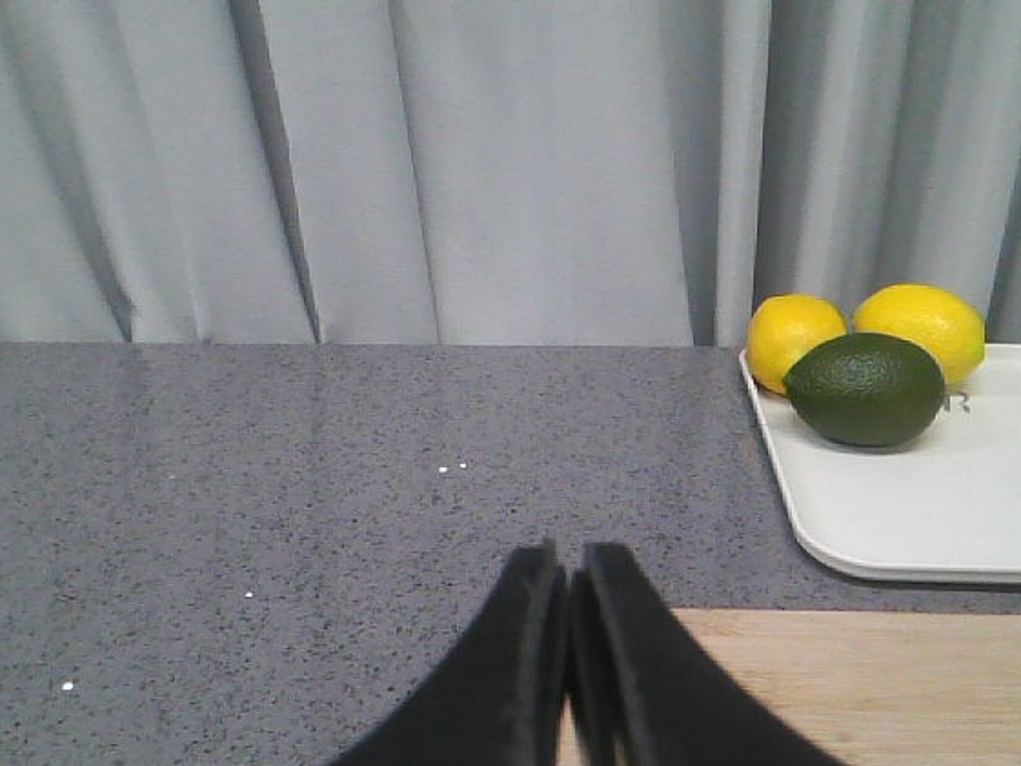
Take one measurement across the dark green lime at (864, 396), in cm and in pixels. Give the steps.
Actual size ≈ 6.3 cm
Edges: (864, 333), (864, 444)
Size in pixels = 444 - 333 = 111 px
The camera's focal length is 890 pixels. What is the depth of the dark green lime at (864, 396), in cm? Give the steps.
Depth = focal length · actual size / size in pixels = 890 · 6.3 / 111 = 50.5 cm
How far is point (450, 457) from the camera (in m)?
0.522
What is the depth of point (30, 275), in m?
0.645
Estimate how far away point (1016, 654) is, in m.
0.353
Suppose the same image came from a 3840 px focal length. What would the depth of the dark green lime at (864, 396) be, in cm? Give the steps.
Depth = focal length · actual size / size in pixels = 3840 · 6.3 / 111 = 217.9 cm
